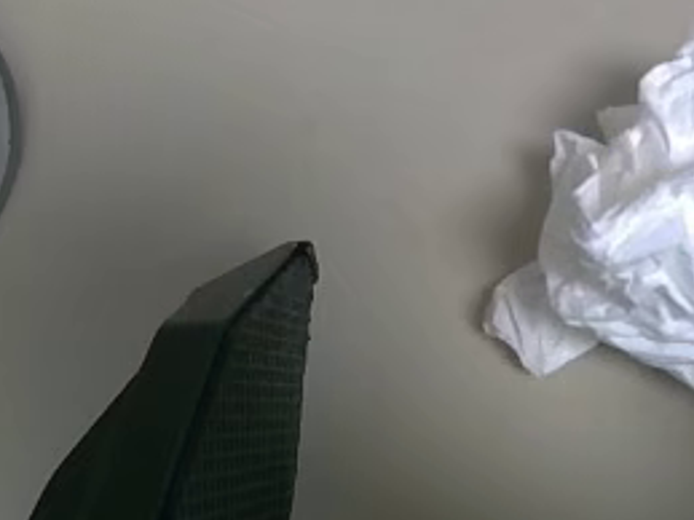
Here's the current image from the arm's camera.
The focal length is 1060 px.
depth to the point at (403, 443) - 124 millimeters
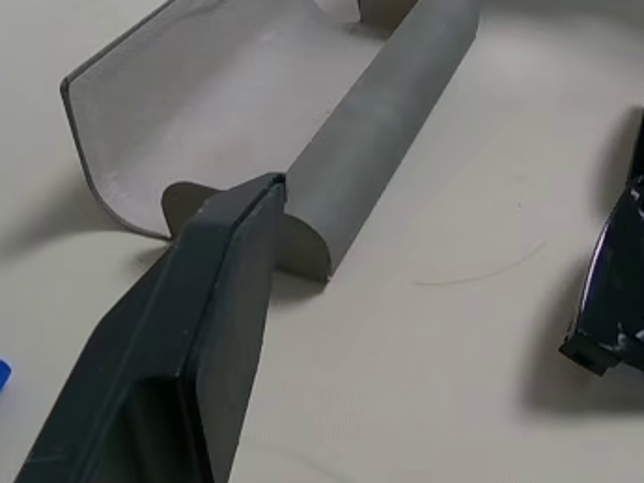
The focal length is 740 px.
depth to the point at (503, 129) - 276 millimeters
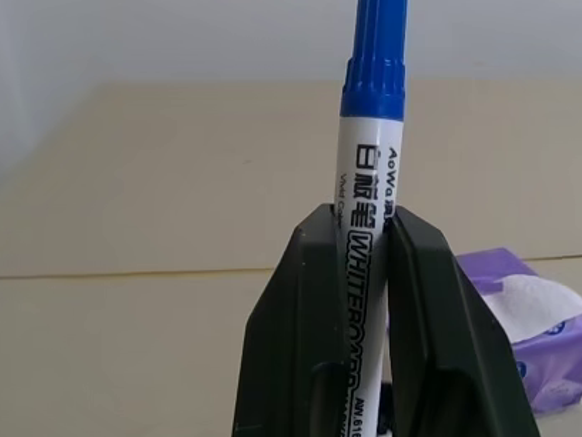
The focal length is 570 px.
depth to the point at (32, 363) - 391 millimeters
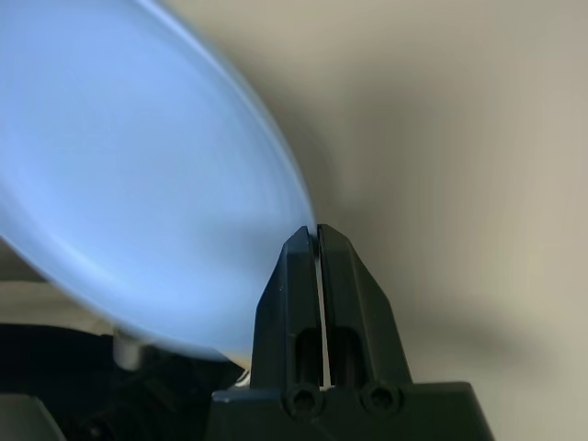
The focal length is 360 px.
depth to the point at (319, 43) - 174 millimeters
